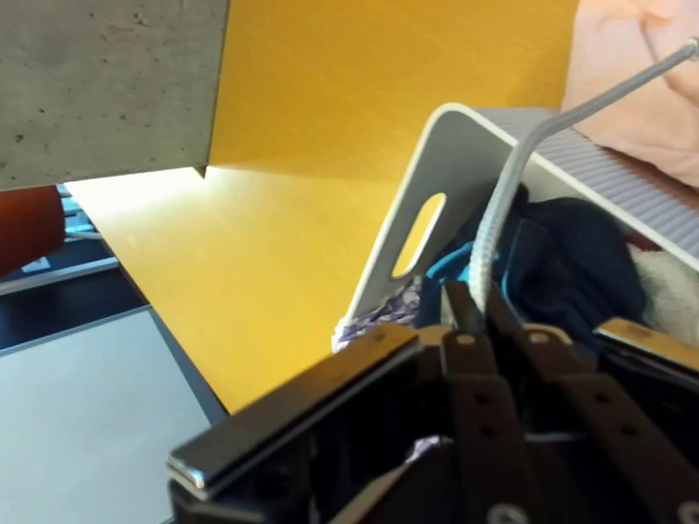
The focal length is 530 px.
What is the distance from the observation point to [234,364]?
1.061 meters

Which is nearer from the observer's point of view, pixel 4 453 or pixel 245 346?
pixel 245 346

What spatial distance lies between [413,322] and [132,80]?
0.549 m

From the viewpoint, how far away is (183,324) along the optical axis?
3.970 feet

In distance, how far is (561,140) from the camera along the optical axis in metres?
0.369

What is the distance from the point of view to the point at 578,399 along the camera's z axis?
0.095 m

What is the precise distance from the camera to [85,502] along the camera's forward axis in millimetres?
2152

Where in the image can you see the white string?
[494,219]

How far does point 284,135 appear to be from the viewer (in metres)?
0.776

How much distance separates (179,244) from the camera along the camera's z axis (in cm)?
113.0

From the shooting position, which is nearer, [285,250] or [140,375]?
[285,250]

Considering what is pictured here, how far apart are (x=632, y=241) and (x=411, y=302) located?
8.41 inches

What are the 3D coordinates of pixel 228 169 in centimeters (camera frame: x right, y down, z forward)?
(-20.4, -15.7, 91.7)

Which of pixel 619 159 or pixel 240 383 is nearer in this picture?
pixel 619 159

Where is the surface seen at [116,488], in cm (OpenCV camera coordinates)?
(-94.0, 91.9, 222.1)

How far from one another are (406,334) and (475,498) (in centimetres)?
5.7

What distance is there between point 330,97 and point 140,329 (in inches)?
98.85

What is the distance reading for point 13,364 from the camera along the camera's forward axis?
2.530m
